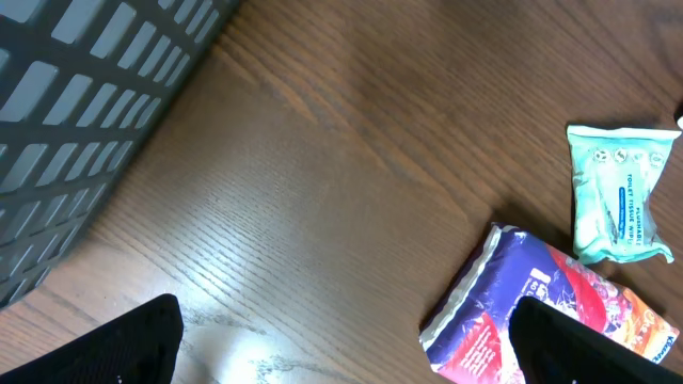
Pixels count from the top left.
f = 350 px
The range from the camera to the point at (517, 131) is 12.3 inches.
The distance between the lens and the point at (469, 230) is 12.5 inches.
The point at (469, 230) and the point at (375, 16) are 8.1 inches apart.
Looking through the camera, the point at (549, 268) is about 10.6 inches away.
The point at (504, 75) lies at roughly 12.1 inches from the camera.
